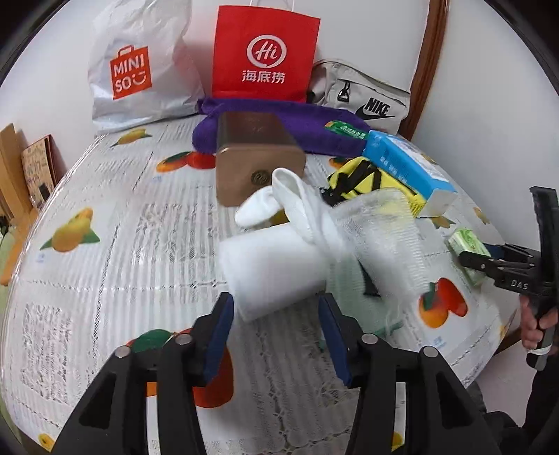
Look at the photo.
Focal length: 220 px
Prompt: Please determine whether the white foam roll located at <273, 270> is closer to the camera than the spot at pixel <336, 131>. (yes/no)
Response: yes

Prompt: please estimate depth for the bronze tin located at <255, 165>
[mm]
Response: 182 mm

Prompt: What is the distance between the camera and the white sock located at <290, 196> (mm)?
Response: 136 mm

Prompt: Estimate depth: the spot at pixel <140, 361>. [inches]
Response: 2.5 in

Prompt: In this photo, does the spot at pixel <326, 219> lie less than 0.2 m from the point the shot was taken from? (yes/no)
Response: yes

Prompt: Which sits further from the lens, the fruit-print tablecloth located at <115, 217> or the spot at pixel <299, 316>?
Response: the fruit-print tablecloth located at <115, 217>

